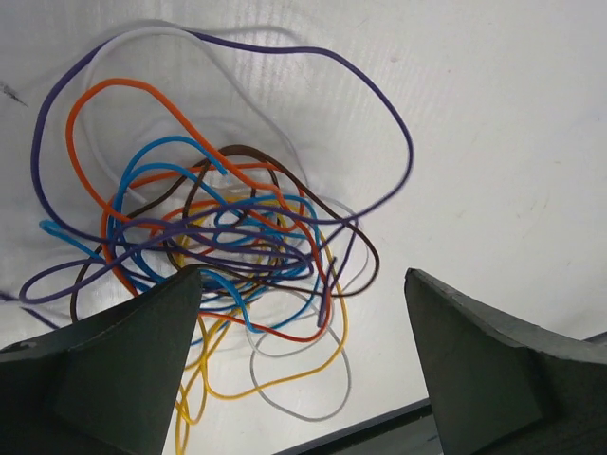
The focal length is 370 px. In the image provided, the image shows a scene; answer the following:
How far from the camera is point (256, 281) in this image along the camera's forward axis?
0.174 meters

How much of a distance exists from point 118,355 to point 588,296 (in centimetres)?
53.1

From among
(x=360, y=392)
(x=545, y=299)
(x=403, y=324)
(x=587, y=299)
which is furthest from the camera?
(x=587, y=299)

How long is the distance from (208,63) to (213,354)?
0.479 feet

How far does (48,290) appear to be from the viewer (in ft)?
0.454

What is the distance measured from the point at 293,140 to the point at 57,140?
0.265 ft

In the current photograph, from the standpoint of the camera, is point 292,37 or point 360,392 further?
point 360,392

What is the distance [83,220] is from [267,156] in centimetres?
7.0

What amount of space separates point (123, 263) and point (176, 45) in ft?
0.266

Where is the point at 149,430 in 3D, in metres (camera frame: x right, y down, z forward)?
(-0.043, 0.054, 0.100)

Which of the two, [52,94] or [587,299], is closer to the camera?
[52,94]

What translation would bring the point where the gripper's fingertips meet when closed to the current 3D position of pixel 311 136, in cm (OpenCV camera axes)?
(0.4, -5.7, 0.3)

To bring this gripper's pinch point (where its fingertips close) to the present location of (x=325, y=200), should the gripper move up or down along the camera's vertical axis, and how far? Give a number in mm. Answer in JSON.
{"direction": "up", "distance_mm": 33}

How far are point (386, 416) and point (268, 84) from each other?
34.6 cm

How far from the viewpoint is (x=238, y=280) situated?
0.559 ft

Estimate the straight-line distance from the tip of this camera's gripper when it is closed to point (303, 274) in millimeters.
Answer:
41

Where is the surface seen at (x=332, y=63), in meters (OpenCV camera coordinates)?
(0.010, -0.064, 0.139)

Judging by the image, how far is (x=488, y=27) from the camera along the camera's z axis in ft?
0.530

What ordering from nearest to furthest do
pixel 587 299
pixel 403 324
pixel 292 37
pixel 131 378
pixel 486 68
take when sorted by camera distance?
pixel 131 378
pixel 292 37
pixel 486 68
pixel 403 324
pixel 587 299

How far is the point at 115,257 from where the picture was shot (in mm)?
136

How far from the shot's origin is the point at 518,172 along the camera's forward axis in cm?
23.4

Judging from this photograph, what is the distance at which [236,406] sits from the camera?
238mm

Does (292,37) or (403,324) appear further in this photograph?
(403,324)

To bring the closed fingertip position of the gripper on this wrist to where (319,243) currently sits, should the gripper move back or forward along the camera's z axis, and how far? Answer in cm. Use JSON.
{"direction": "forward", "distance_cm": 3.3}

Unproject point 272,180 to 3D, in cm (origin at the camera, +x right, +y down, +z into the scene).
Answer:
(-1.4, -2.2, 15.2)

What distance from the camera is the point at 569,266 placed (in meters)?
0.364

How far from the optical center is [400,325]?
27.6 cm
